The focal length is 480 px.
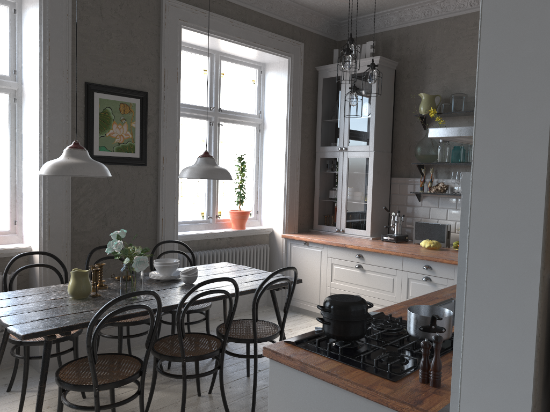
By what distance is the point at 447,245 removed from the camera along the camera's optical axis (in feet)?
15.0

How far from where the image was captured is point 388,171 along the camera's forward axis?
5181 millimetres

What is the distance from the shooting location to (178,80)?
4169 mm

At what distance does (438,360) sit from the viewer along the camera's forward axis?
1465 mm

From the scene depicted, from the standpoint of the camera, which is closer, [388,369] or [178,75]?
[388,369]

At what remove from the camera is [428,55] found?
4.95 m

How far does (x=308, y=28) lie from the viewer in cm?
536

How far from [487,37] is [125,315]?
2.19m

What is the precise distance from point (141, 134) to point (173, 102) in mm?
418

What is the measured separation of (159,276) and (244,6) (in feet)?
9.22

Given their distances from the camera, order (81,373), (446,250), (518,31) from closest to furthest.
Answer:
(518,31)
(81,373)
(446,250)

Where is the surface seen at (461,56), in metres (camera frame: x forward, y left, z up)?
(4.71, -1.64, 1.49)

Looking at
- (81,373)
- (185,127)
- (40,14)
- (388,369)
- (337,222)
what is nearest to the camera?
(388,369)

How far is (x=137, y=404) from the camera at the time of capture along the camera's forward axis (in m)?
3.05

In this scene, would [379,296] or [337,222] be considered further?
[337,222]

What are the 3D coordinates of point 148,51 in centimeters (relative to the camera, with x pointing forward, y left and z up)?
(397, 123, 129)

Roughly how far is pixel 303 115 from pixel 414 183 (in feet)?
4.80

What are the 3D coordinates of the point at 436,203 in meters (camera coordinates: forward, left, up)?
(4.88, -1.45, 0.03)

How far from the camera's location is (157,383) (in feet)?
11.0

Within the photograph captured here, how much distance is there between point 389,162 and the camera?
204 inches

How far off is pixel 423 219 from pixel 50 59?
145 inches

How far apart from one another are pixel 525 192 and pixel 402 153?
4.19m

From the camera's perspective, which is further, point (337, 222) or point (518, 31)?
point (337, 222)
